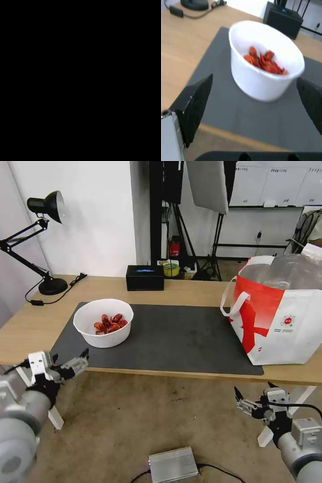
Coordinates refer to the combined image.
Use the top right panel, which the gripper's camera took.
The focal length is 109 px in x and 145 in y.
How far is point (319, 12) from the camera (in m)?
2.669
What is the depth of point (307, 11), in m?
2.683
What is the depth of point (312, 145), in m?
0.271
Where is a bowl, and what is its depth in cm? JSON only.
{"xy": [259, 84], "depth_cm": 27.0}
